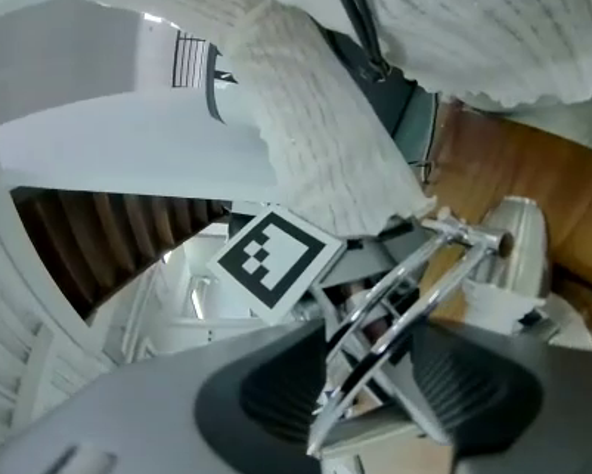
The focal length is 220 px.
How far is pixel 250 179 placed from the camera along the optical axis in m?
0.999

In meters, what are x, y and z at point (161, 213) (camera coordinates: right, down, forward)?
(-1.414, -0.215, 2.306)

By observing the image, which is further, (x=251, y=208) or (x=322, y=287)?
(x=251, y=208)

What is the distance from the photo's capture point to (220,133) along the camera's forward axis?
3.829 feet

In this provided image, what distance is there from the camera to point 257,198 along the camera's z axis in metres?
1.040

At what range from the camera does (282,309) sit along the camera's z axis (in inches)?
4.84

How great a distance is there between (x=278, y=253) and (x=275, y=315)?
36mm

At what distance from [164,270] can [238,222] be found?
192.1 cm

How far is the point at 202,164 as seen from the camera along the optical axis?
1.009 meters

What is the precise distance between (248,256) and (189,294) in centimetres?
417.2

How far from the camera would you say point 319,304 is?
0.129 meters

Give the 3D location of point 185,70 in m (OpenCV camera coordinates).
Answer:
(-2.877, -3.756, 4.477)

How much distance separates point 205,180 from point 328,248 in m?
0.965

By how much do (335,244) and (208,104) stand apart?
3.985 feet

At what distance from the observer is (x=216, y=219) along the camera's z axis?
119.16 inches

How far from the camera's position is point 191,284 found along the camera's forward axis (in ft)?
12.929

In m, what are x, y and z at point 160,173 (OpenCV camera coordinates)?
(-0.613, -0.260, 0.953)

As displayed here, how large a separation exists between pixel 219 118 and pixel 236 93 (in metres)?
0.191

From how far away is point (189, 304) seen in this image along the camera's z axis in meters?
3.748
